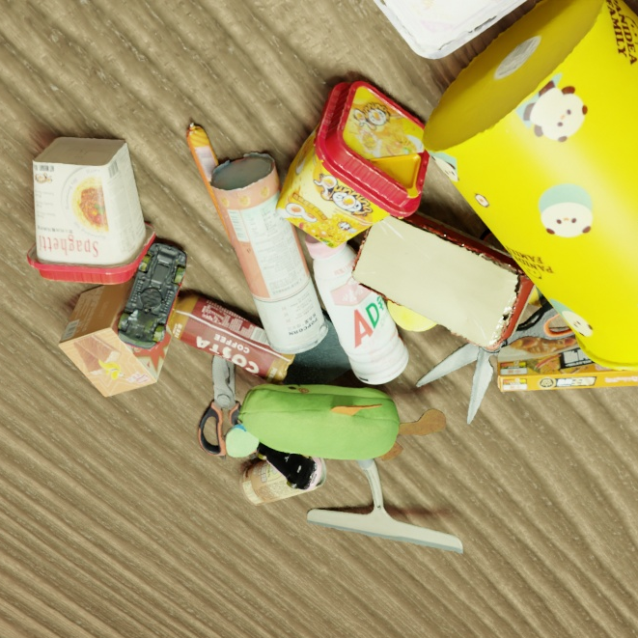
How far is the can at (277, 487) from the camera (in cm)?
121.0
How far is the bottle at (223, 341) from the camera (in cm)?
103.2
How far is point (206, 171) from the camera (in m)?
0.910
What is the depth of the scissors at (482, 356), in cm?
94.6
